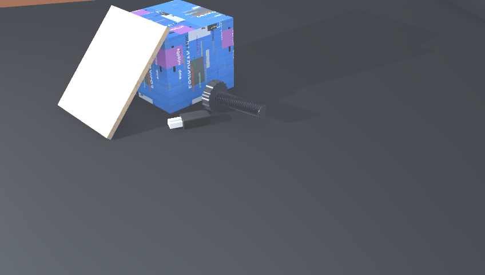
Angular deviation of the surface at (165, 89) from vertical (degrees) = 0
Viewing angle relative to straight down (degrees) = 59
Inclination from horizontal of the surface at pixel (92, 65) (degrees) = 48
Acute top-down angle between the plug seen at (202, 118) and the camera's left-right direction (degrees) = 21
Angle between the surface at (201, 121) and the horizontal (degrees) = 89
